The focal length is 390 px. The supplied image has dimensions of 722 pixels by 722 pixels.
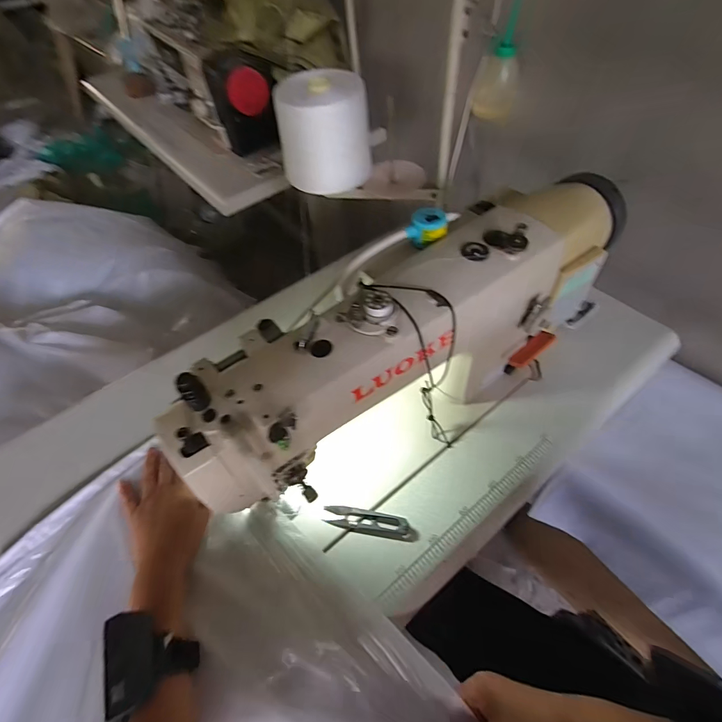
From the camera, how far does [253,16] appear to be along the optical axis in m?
0.953

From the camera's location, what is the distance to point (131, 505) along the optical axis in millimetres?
477

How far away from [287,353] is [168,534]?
0.265 metres

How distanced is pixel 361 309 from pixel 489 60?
506mm

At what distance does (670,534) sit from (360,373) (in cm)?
74.2

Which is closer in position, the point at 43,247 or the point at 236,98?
the point at 236,98

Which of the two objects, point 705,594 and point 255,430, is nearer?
point 255,430

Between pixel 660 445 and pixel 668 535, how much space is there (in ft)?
0.535

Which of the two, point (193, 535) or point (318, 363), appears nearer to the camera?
point (318, 363)

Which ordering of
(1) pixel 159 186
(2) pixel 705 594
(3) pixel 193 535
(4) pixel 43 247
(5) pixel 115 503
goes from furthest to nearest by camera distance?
1. (1) pixel 159 186
2. (4) pixel 43 247
3. (2) pixel 705 594
4. (5) pixel 115 503
5. (3) pixel 193 535

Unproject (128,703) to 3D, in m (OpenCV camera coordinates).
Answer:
(-0.179, 0.264, 0.300)

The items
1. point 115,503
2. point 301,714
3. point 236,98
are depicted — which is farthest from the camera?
point 236,98

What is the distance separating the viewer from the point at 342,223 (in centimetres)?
126.3

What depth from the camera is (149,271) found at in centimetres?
132.0

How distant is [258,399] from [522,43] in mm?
939

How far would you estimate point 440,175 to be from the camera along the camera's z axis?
0.744 metres

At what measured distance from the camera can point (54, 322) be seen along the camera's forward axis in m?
1.022

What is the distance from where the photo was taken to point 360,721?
36.7 cm

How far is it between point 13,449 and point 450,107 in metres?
0.856

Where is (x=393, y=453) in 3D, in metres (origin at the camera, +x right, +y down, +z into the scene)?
(0.042, 0.121, 0.510)

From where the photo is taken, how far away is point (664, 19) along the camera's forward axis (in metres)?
0.631

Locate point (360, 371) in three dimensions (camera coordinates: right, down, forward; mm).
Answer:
(0, 9, 345)

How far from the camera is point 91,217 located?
1387 millimetres
